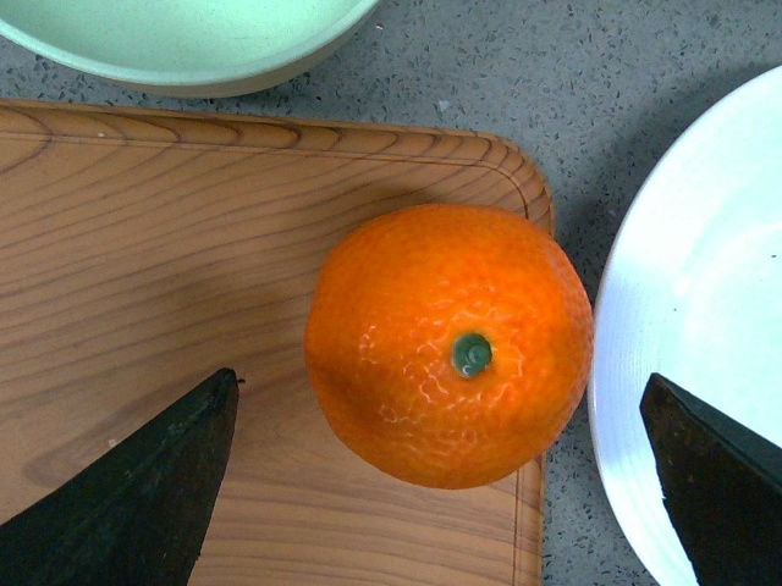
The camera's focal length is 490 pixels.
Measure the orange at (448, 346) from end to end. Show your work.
True size ≈ 6.9 cm
Edges: (304, 346), (591, 346)
Apparent size = 591 - 304 = 287 px
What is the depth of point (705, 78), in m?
0.198
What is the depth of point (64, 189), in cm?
15.3
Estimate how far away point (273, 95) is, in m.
0.172
